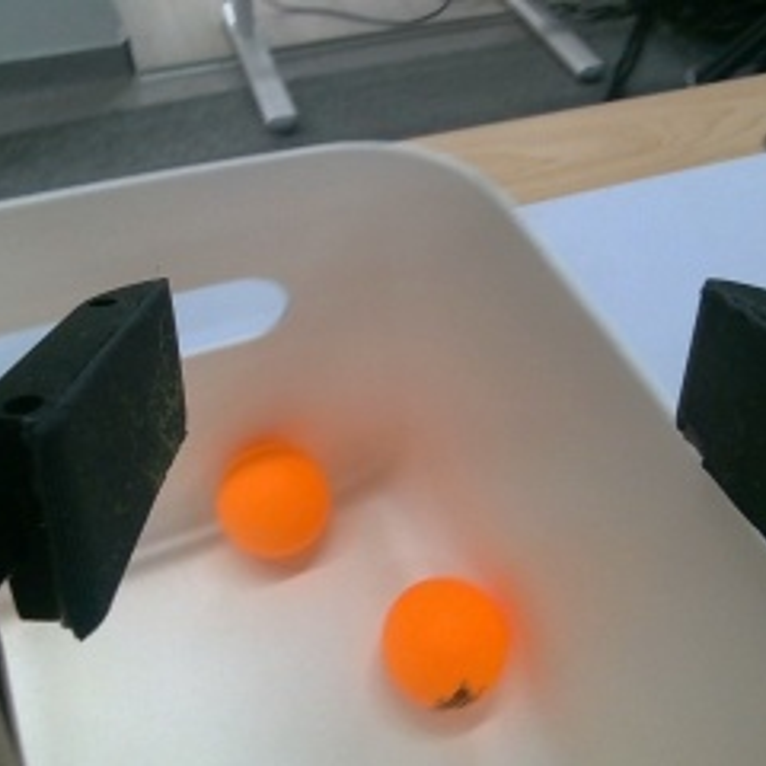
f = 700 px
Determine the physical width of the orange ball seen at (448,636). Use inches. It's about 1.6 in across.
What's the camera's distance to the white bin? Use inches. Around 8.5 in.
From where this photo was taken, how far away is the orange ball seen at (448,636)? Use inches. 8.5 in.
